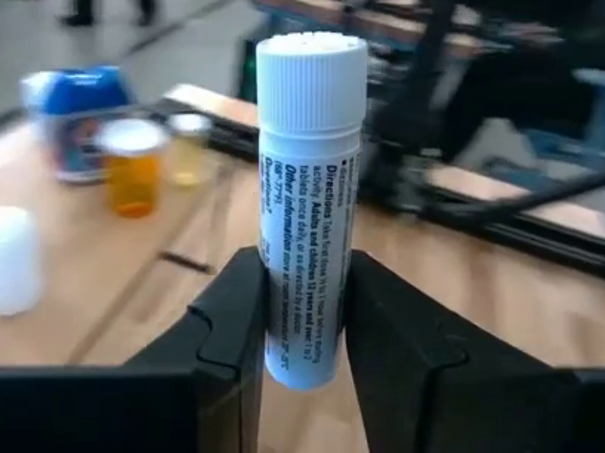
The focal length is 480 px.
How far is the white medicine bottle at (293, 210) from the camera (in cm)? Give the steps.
True size ≈ 1.8 cm
Edges: (259, 210), (352, 210)
Size in pixels = 352 − 259 = 93 px
Depth = focal length × true size / size in pixels = 480 × 1.8 / 93 = 9.3 cm
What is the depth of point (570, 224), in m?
0.714
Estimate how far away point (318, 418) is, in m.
0.421
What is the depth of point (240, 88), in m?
2.267
